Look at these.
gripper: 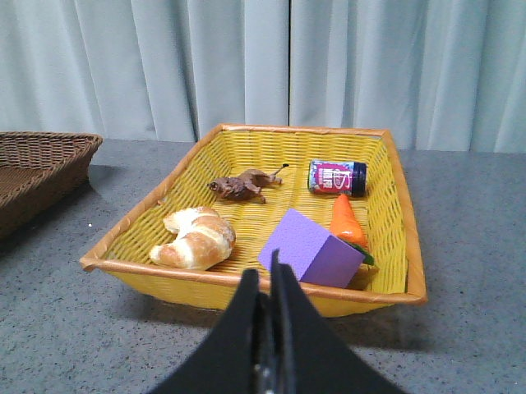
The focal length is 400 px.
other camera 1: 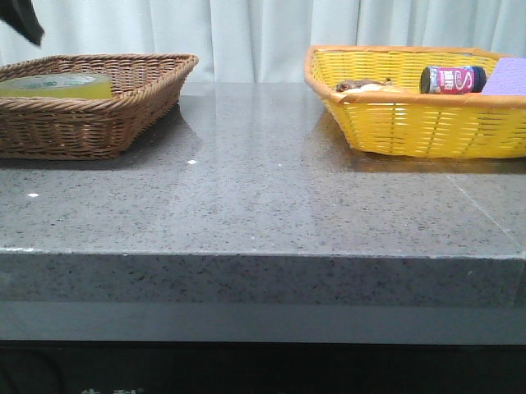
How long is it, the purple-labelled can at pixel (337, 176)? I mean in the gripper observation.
In real life, the purple-labelled can at pixel (337, 176) is about 77 mm long.
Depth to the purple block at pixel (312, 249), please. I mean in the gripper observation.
The estimated depth of the purple block at pixel (312, 249) from the camera is 342 mm.
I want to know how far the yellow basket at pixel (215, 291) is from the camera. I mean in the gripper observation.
The yellow basket at pixel (215, 291) appears at a camera distance of 342 mm.
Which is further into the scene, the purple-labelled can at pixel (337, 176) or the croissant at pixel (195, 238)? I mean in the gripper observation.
Of the purple-labelled can at pixel (337, 176) and the croissant at pixel (195, 238), the camera is farther from the purple-labelled can.
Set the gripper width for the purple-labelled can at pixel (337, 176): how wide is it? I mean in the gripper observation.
The real-world width of the purple-labelled can at pixel (337, 176) is close to 44 mm.
